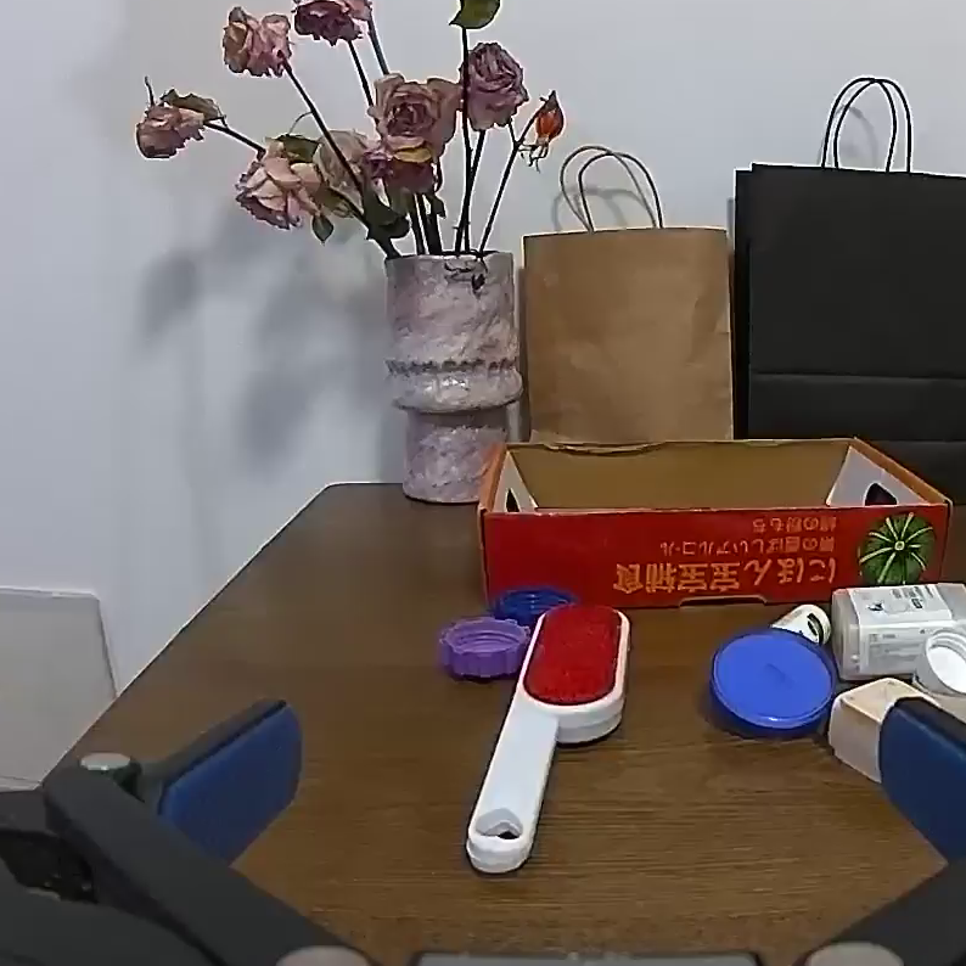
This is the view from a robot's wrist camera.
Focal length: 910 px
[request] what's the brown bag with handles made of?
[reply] It looks like kraft paper.
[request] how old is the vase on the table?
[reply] Can't tell the vase's age from a photo.
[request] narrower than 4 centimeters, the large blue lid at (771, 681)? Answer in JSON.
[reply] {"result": false}
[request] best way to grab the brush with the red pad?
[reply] by its white handle
